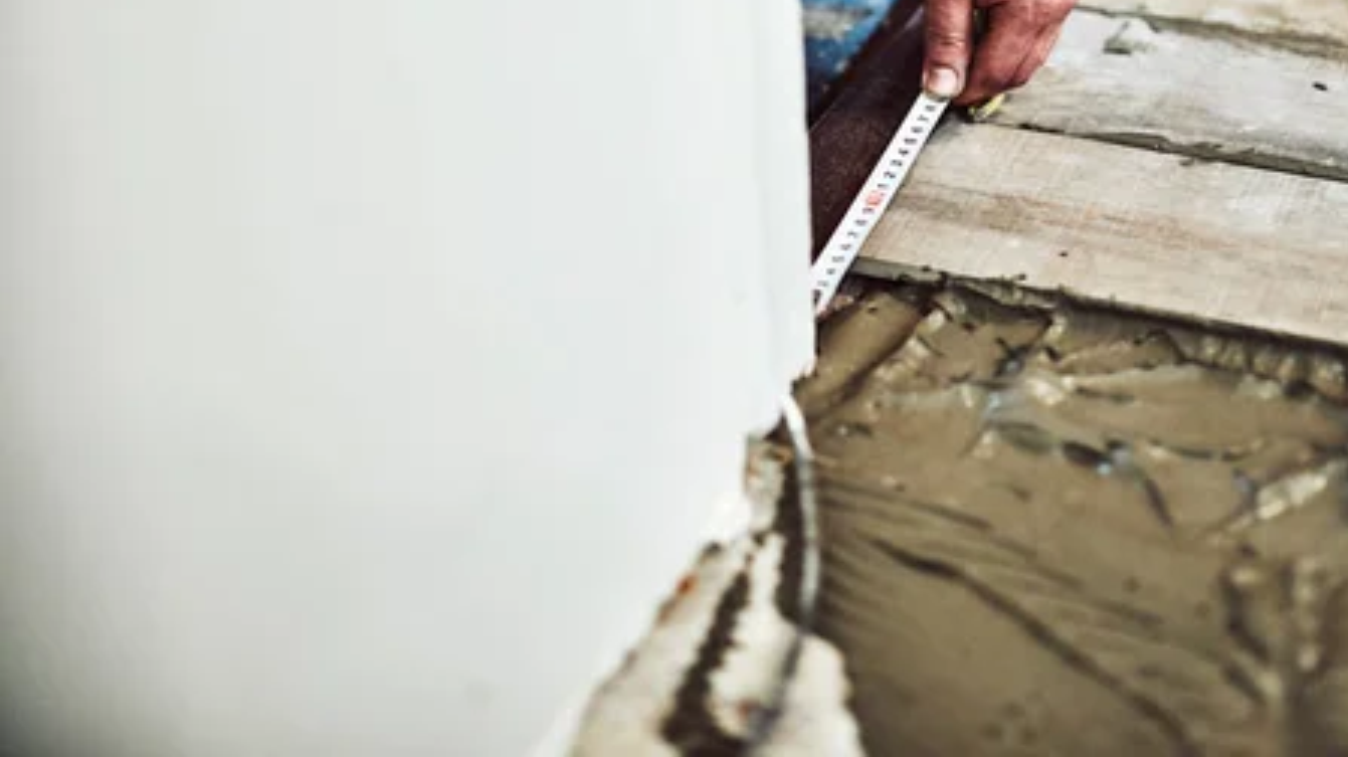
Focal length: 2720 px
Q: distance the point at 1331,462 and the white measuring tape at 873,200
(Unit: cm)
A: 25.0
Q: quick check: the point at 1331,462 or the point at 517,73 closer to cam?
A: point at 517,73
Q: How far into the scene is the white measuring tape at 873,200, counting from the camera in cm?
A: 117.0
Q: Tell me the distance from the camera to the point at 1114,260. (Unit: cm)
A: 112.5
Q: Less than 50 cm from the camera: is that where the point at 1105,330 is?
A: No.
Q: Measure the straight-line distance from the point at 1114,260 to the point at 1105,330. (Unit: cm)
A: 4.6
